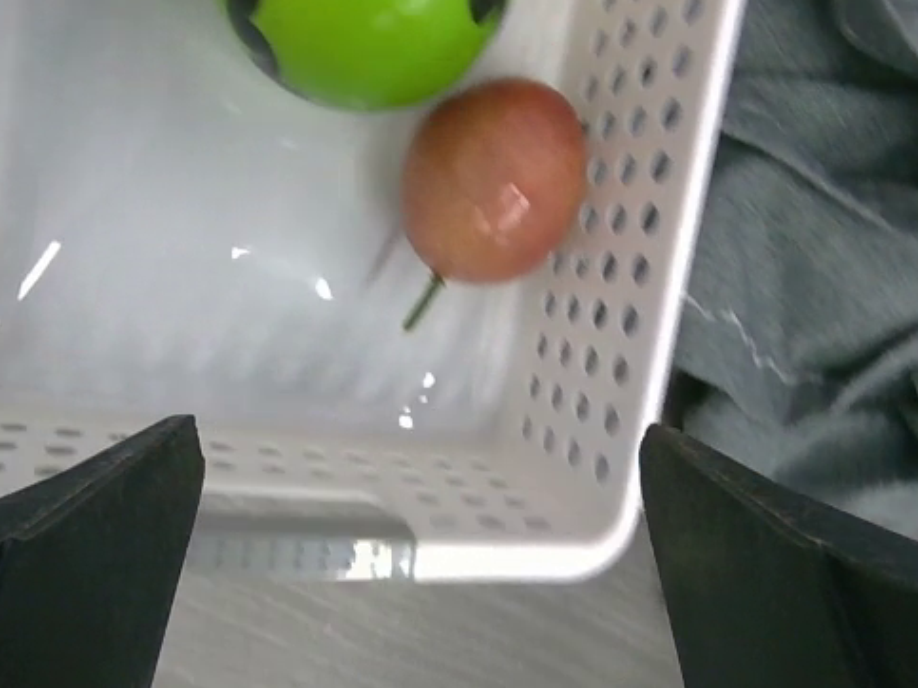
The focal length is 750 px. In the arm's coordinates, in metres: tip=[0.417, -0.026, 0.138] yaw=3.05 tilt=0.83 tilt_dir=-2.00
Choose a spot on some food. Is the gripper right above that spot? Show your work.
Food: pixel (495, 168)
Going straight down, the gripper lands at: (307, 364)
Offset right in the image: about 0.043 m
Offset up in the image: about 0.062 m
Image right, in the arm's axes = (cos(yaw), sin(yaw)) = (cos(3.05), sin(3.05)) = (-0.996, 0.091)
Image up, in the arm's axes = (-sin(yaw), cos(yaw)) = (-0.091, -0.996)
Move = offset right * image right + offset up * image up = 0.043 * (-0.996, 0.091) + 0.062 * (-0.091, -0.996) = (-0.048, -0.058) m
Target = tip + move = (0.417, -0.026) + (-0.048, -0.058) = (0.369, -0.084) m
Length of the move = sqrt((-0.048)^2 + (-0.058)^2) = 0.075 m
Lined up (within 0.02 m)? 0.075 >= 0.02, so no
